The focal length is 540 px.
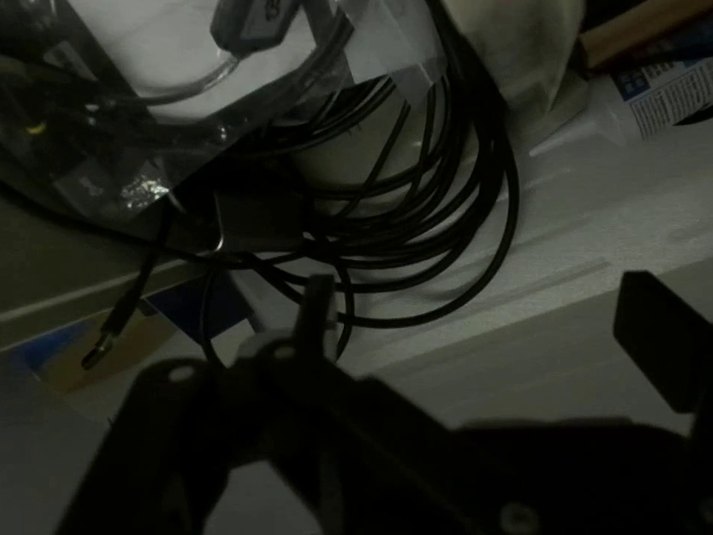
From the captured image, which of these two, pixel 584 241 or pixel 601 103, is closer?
pixel 601 103

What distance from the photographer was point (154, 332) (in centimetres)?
35.5

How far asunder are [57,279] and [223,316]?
0.154 m

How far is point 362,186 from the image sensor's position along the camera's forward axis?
0.316 metres

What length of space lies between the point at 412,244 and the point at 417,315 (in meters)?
0.053

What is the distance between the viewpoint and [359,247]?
32.5 cm

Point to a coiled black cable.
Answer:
(413, 244)

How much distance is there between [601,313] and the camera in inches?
13.28

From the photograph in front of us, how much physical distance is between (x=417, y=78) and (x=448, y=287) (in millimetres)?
143

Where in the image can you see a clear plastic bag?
(131, 148)

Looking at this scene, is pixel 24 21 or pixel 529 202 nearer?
pixel 24 21

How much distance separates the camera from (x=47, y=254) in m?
0.206

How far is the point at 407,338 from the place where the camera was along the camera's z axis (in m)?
0.375

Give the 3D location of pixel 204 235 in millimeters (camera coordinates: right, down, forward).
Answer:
(-72, -15, 265)

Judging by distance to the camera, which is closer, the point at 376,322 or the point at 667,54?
the point at 667,54

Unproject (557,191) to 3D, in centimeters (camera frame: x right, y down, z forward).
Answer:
(11.5, -4.4, 30.4)

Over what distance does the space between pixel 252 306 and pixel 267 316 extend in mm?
12

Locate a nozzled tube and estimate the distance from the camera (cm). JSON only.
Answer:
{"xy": [687, 93], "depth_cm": 24.1}

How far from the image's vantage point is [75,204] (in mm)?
220

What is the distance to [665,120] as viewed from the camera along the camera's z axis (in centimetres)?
24.9
